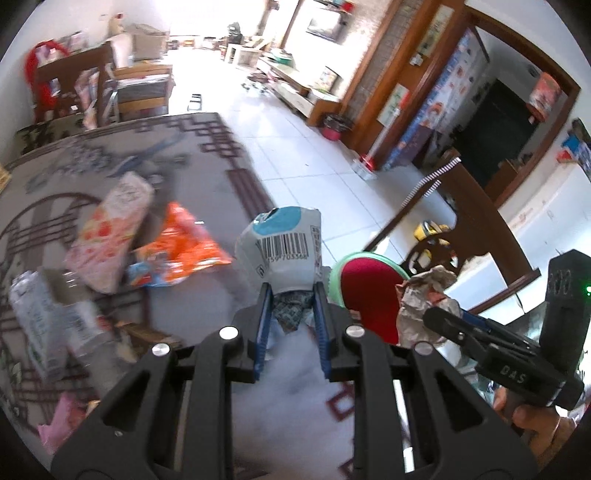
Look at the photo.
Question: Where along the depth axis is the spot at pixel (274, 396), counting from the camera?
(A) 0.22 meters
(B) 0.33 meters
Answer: A

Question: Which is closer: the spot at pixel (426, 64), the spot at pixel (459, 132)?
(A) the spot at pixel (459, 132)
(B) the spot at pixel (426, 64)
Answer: B

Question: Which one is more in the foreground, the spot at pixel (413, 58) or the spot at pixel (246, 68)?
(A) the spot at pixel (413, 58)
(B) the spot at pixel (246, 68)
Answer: A

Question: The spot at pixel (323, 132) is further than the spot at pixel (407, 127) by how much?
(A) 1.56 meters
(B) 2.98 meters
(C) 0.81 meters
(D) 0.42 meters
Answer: D

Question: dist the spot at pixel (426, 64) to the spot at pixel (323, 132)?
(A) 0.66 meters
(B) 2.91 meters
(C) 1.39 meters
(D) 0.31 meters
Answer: C

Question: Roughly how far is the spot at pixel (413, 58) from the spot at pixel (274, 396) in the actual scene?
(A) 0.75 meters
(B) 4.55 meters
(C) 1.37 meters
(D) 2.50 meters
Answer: D

